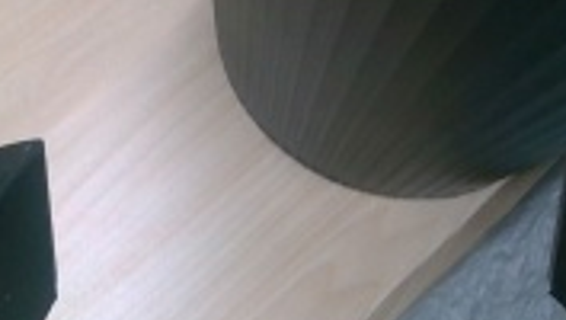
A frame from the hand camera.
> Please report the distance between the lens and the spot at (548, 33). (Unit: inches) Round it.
7 in
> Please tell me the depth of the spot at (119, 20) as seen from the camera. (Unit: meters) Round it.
0.35 m
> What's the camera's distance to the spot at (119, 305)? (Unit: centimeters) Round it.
31 cm
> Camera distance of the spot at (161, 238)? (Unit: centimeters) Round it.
32 cm
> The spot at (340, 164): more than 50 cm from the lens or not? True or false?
false
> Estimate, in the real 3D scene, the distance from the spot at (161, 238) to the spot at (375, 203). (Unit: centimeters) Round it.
10 cm
